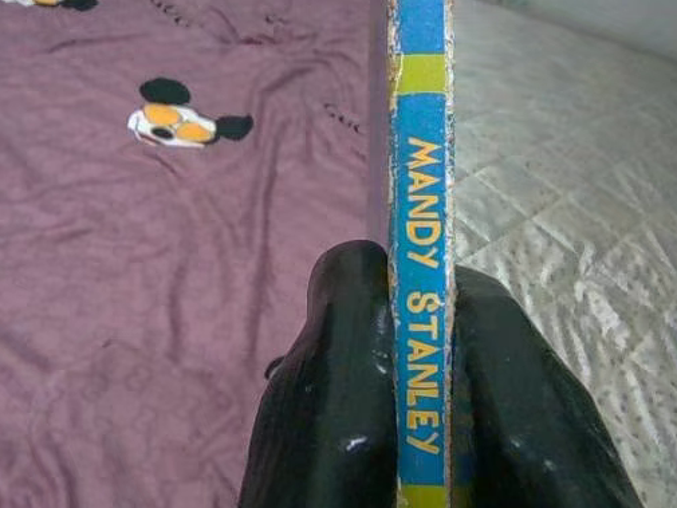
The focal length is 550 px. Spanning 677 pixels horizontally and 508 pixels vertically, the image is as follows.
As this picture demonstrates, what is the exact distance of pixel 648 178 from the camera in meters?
0.85

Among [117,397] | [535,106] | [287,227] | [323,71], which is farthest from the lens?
[535,106]

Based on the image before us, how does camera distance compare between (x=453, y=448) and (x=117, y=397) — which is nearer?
(x=453, y=448)

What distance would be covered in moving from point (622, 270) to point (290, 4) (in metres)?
0.65

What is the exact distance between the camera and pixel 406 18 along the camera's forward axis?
0.07m

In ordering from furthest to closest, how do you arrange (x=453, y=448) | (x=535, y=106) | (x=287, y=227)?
(x=535, y=106) → (x=287, y=227) → (x=453, y=448)

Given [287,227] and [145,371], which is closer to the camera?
[145,371]

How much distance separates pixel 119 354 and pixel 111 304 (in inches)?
3.93

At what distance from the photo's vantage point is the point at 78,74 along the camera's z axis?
634 millimetres

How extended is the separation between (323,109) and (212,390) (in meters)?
0.45

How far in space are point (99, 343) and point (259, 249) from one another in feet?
0.51

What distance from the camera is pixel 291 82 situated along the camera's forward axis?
2.371 feet

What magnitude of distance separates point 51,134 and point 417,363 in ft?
1.92

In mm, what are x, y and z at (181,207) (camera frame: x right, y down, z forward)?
(-148, -45, 526)

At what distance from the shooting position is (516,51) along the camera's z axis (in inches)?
42.63

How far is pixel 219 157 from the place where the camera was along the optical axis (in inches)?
23.31

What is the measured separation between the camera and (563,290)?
0.61m

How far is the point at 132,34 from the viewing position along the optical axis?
0.71 m

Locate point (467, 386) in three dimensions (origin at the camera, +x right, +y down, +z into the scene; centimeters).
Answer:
(1.5, 1.6, 6.4)

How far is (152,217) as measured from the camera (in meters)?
0.51

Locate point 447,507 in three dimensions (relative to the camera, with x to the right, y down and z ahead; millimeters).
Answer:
(13, 31, 67)

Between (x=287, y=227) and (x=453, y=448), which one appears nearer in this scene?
(x=453, y=448)

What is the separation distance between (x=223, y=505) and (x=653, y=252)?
651 mm
